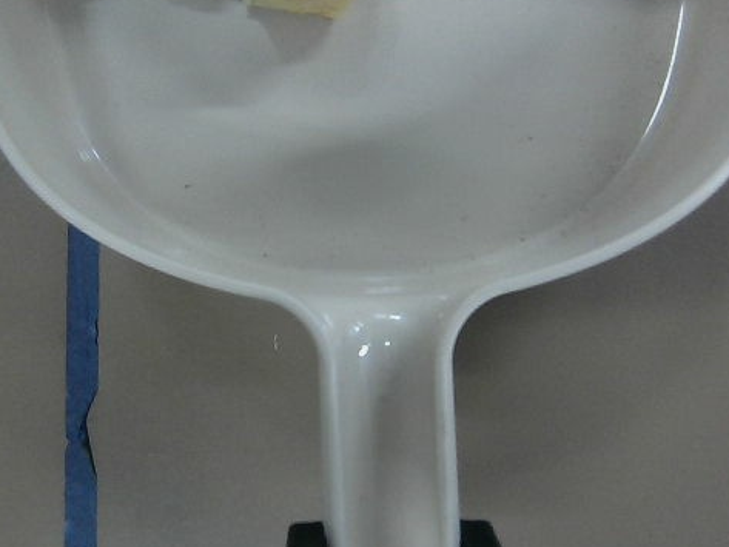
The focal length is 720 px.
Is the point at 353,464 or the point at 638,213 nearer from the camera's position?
the point at 353,464

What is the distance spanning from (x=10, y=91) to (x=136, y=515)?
12.8 centimetres

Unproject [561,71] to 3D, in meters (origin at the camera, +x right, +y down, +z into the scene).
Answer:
(0.061, -0.062, 0.228)

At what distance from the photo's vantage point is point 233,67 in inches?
8.95

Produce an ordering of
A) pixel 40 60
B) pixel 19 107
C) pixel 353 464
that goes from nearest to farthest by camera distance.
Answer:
1. pixel 353 464
2. pixel 19 107
3. pixel 40 60

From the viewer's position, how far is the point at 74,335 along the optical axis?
222mm

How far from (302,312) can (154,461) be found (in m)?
0.09

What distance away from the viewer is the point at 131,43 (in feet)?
0.74

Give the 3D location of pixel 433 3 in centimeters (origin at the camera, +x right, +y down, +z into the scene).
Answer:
(2.2, -8.5, 23.1)

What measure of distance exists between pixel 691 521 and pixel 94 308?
0.638 ft

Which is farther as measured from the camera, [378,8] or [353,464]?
[378,8]

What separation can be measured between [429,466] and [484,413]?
2.87 inches

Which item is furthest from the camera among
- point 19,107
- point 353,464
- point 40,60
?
point 40,60

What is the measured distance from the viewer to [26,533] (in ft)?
0.70

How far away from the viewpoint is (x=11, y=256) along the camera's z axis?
22.5 cm

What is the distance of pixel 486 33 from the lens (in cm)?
23.0

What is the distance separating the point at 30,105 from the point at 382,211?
10.5 cm

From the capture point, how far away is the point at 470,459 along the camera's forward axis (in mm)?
218

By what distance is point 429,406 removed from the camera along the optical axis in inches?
6.05

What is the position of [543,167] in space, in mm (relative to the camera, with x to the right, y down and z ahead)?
(54, -32, 222)

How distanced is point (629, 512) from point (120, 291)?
171 mm

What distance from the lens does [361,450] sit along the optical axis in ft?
0.50

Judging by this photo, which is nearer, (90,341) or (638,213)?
(638,213)
